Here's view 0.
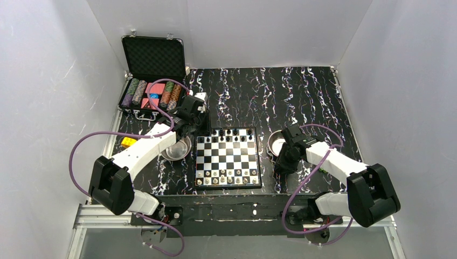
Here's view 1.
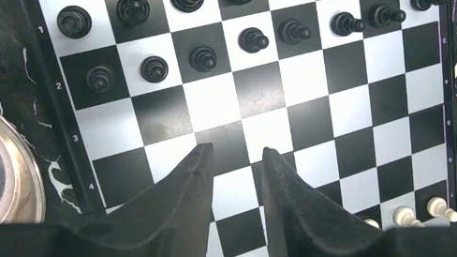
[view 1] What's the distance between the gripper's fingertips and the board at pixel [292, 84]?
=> 12.8 cm
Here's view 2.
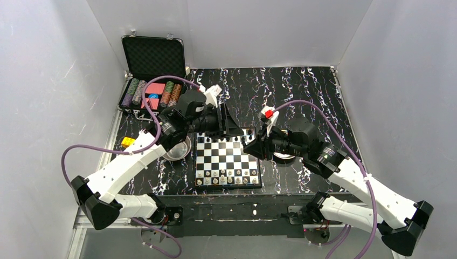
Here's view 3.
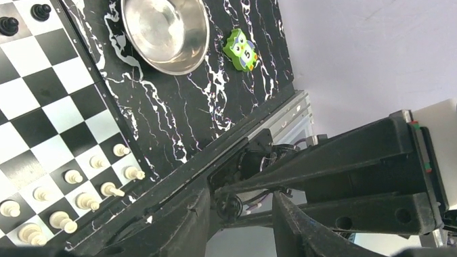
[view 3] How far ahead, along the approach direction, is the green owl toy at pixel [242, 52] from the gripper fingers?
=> 41.3 cm
